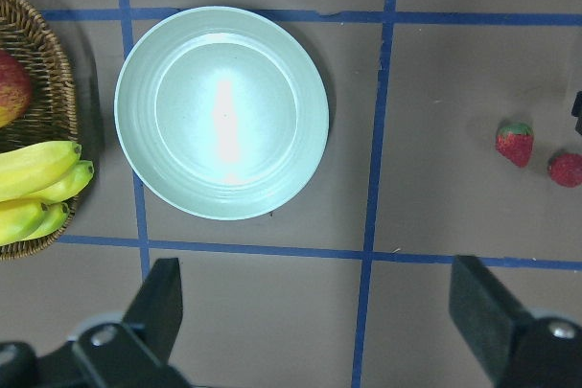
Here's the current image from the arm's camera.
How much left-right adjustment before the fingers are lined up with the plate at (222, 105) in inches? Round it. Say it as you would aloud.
Three inches to the left.

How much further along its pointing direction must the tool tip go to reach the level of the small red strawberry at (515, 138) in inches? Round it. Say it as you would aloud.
Ten inches.

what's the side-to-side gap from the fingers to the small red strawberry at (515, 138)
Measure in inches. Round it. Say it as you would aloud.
Seven inches to the right.

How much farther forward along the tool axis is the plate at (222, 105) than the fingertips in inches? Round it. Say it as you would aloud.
Eleven inches.

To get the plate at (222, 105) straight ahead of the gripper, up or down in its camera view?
Up.

